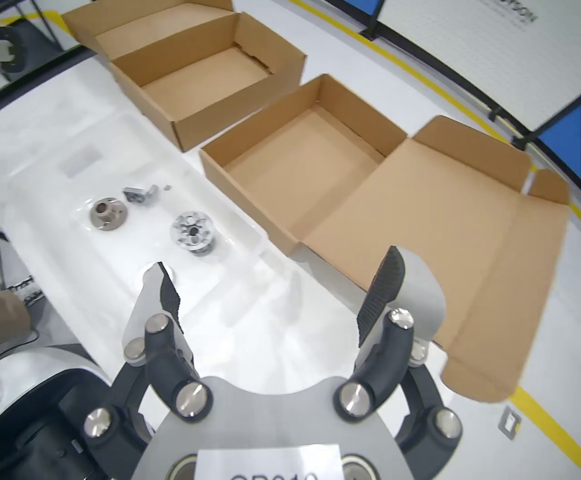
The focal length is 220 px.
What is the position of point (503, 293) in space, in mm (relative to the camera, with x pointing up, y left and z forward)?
(-60, -244, 226)

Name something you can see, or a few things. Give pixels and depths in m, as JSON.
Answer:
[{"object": "toothed hub", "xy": [193, 229], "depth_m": 0.328}]

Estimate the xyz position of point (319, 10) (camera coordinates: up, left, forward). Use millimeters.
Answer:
(1251, -209, 1111)

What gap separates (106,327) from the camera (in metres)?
0.291

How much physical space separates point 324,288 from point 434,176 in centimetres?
24.4

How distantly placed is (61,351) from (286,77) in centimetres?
58.9

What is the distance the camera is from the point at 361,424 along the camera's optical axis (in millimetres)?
55

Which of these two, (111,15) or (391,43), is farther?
(391,43)

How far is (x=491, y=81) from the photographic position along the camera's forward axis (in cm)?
91.3

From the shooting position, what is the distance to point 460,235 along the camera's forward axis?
276mm

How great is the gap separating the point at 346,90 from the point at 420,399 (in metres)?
0.490

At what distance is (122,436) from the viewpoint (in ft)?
0.197

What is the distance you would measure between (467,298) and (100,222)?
50.1cm

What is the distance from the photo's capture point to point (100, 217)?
0.326m

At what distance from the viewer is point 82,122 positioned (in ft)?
1.269

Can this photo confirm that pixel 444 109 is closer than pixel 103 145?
No

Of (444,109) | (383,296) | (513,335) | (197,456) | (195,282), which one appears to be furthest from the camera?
(444,109)

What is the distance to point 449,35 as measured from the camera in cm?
89.6
